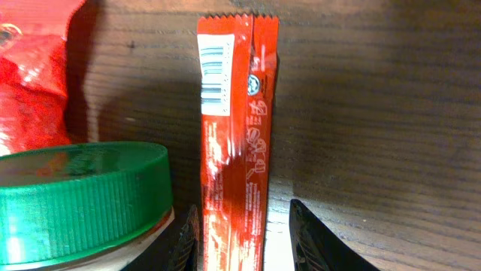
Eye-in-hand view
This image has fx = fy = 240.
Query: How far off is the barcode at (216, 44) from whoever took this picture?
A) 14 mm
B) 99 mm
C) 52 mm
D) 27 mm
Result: B
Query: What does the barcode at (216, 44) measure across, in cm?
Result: 1.2 cm
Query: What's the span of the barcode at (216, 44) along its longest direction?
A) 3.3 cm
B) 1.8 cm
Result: A
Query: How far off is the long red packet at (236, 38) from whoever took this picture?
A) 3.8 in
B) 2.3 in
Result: A
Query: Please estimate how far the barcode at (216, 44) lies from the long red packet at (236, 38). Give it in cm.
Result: 0.9 cm
